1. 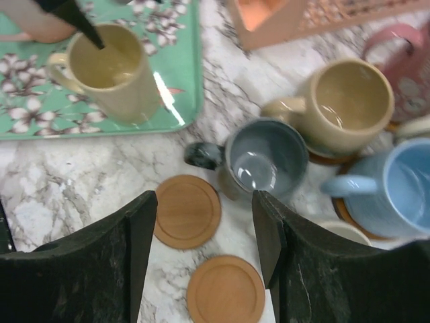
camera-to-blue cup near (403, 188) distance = 32.3 centimetres
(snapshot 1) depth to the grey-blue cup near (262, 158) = 33.4 centimetres
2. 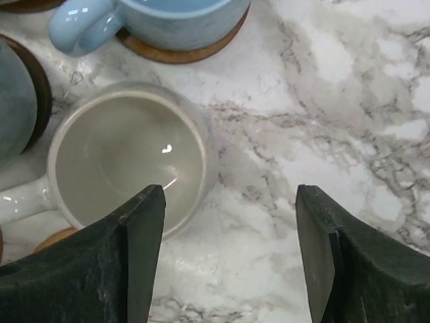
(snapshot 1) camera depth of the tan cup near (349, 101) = 32.1 centimetres
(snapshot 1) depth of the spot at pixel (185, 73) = 37.2 centimetres
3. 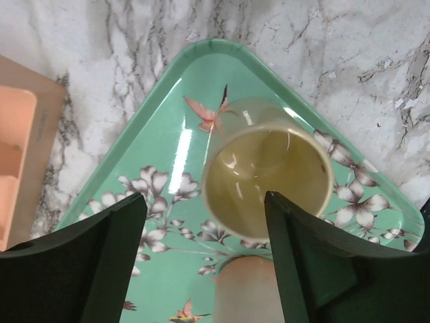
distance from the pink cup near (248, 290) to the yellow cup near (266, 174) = 11.5 centimetres
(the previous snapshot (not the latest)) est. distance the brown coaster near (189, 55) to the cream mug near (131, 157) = 8.2 centimetres
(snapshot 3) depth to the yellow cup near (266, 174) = 23.5 centimetres
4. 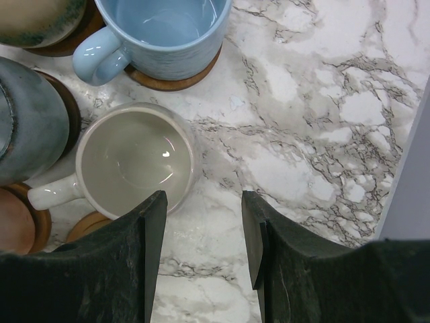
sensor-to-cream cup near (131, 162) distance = 25.5 centimetres
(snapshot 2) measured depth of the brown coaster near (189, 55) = 28.3 centimetres
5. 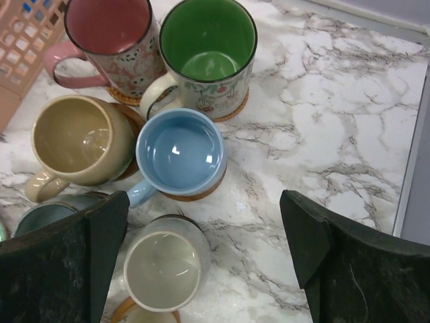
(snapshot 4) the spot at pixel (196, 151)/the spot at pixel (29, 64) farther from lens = The spot at pixel (29, 64)
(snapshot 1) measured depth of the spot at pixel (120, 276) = 9.1 centimetres
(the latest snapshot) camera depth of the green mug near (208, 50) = 36.5 centimetres
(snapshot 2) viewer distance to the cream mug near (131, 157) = 28.7 centimetres
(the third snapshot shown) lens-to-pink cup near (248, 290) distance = 25.3 centimetres
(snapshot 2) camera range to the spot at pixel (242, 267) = 31.0 centimetres
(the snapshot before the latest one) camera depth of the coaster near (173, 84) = 25.6 centimetres
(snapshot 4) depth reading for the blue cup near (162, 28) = 25.0 centimetres
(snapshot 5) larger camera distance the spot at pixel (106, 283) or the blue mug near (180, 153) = The blue mug near (180, 153)
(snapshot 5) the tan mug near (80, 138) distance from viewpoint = 33.9 centimetres
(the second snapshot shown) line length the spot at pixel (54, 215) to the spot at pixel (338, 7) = 26.1 centimetres
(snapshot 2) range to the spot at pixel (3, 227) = 29.1 centimetres
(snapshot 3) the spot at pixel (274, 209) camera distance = 12.8 centimetres
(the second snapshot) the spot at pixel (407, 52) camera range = 30.7 centimetres
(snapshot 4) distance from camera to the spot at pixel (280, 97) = 28.4 centimetres
